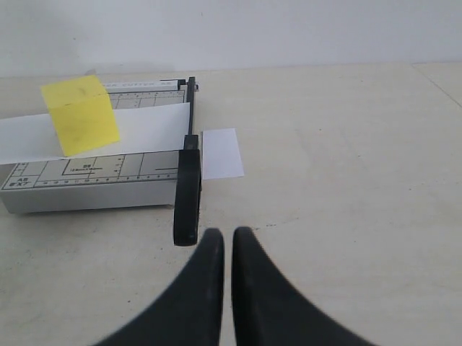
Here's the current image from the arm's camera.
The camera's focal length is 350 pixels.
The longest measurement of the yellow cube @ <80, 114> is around 8.2 centimetres.
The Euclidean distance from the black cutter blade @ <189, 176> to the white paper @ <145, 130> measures 15.2 centimetres.
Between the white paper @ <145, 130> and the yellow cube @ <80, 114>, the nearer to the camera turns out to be the yellow cube.
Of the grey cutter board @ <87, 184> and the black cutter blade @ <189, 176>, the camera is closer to the black cutter blade.
